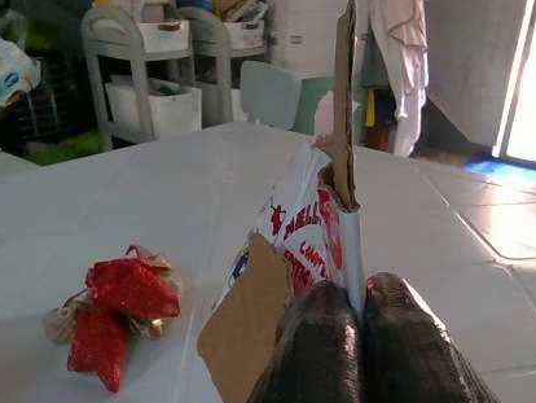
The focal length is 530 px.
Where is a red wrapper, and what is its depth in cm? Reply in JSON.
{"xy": [100, 338], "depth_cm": 26.2}
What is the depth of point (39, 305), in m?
0.324
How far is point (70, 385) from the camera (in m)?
0.263
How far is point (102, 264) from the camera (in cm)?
28.4
